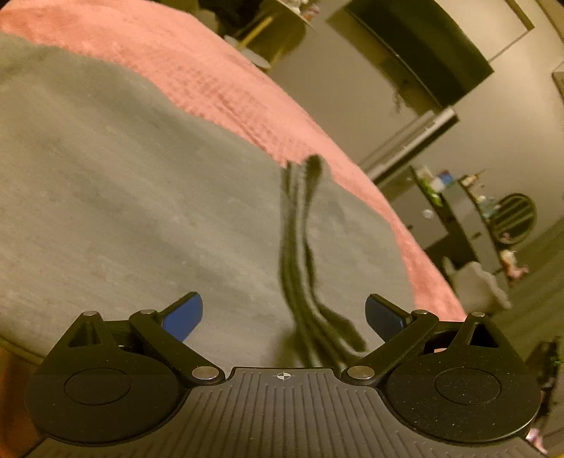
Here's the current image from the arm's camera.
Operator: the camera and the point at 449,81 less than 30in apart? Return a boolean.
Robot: false
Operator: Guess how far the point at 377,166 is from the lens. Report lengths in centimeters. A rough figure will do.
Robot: About 193cm from the camera.
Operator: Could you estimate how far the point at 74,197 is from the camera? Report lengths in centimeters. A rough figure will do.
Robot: Somewhere near 11cm.
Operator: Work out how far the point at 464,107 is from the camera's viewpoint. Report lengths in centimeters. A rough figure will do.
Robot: 155cm or so.
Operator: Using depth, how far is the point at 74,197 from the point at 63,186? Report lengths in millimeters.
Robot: About 10mm apart.
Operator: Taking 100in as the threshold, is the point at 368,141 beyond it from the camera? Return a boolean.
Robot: false
